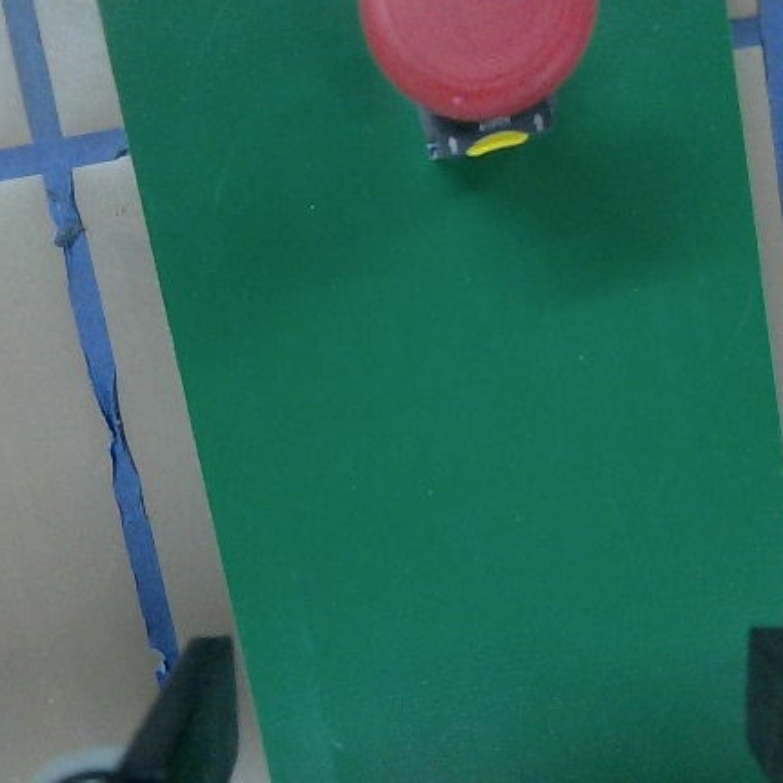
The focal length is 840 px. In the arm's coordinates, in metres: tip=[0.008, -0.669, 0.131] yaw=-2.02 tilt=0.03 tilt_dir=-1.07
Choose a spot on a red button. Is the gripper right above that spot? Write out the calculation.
Red button: at (478, 0)
Spot straight below the gripper: (463, 545)
Gap right in the image: about 0.001 m
Gap up in the image: about 0.122 m
Image right, in the arm's axes = (cos(yaw), sin(yaw)) = (cos(-2.02), sin(-2.02)) = (-0.434, -0.901)
Image up, in the arm's axes = (-sin(yaw), cos(yaw)) = (0.901, -0.434)
Move = gap right * image right + gap up * image up = 0.001 * (-0.434, -0.901) + 0.122 * (0.901, -0.434) = (0.109, -0.054) m
Target = tip + move = (0.008, -0.669) + (0.109, -0.054) = (0.117, -0.723) m
Distance to move = sqrt(0.109^2 + (-0.054)^2) = 0.122 m
Lined up (within 0.02 m)? 0.122 >= 0.02, so no
